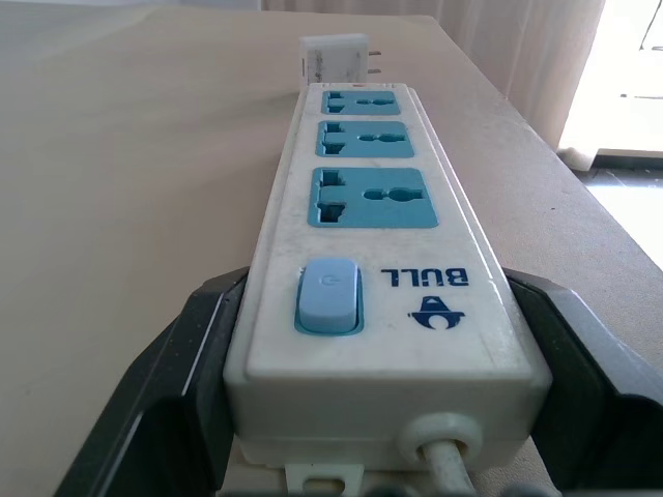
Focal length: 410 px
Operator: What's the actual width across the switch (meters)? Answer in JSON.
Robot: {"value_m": 0.011}
